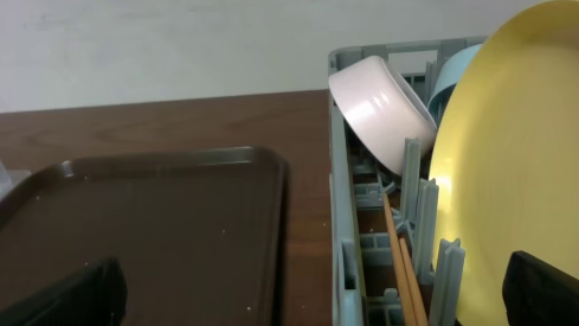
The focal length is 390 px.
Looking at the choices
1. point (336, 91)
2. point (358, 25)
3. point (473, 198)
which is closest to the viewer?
point (473, 198)

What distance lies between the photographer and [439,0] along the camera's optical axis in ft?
1.696

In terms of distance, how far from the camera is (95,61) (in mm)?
600

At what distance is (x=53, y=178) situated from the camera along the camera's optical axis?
1.525 feet

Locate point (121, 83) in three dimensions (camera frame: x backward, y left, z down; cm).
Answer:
(-61.8, 26.7, -12.7)

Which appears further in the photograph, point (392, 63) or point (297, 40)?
point (297, 40)

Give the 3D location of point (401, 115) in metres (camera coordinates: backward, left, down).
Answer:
(-0.305, -0.091, -0.038)

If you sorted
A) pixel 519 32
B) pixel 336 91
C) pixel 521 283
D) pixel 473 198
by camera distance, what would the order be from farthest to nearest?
pixel 336 91 > pixel 473 198 > pixel 519 32 > pixel 521 283

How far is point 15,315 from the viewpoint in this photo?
6.8cm

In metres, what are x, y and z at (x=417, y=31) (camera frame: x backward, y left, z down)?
(-0.542, -0.186, -0.191)

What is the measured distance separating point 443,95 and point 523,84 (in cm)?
11.1

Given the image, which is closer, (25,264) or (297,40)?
(25,264)

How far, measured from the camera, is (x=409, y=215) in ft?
1.039

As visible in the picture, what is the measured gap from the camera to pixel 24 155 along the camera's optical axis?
0.528 metres

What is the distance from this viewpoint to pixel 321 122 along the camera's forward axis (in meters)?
0.515

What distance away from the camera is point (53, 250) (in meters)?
0.363

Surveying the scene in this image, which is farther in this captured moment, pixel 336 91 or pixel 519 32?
pixel 336 91

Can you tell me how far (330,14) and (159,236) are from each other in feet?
1.226

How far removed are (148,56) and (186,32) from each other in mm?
74

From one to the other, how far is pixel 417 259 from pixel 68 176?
16.11 inches

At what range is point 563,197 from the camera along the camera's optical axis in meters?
0.199

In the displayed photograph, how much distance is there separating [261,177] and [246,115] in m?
0.161

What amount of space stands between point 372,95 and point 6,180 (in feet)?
1.381
